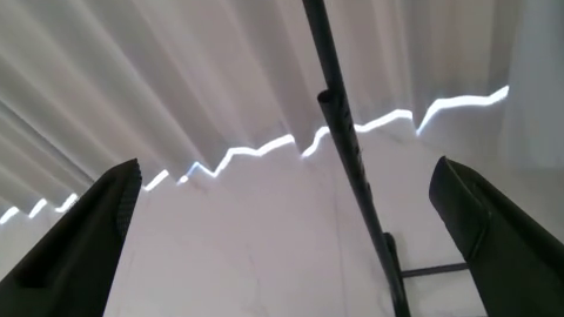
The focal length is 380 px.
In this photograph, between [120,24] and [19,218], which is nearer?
[120,24]

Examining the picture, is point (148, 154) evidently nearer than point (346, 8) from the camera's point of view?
No

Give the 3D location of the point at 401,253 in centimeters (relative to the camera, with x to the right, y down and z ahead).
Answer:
(34.3, 27.5, 111.3)

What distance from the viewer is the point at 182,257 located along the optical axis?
4.460ft

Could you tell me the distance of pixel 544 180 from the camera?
111.6 centimetres

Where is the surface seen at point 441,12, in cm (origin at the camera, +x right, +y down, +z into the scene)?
(45.7, -42.1, 115.7)

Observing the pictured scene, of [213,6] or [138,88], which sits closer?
[213,6]

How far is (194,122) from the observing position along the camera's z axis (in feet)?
4.729

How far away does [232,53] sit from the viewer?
3.987 ft

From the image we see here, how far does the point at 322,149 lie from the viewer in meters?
1.476

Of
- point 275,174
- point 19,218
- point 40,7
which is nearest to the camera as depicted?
point 40,7

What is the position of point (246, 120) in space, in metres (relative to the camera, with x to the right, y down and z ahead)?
(-0.137, -0.143, 1.458)

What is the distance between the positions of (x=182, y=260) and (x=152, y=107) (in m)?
0.564

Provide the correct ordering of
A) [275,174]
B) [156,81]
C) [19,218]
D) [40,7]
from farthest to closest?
[19,218], [275,174], [156,81], [40,7]

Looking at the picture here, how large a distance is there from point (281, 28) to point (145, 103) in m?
0.543

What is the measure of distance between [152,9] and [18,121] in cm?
68.8

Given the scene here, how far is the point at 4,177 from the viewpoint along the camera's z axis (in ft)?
5.359

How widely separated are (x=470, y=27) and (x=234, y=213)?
969 millimetres

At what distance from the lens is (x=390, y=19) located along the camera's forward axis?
1161 millimetres

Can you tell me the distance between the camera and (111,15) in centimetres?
108.7

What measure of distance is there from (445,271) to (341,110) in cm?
73.9

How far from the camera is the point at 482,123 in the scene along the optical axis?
1308 millimetres

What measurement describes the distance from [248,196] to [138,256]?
1.609 ft
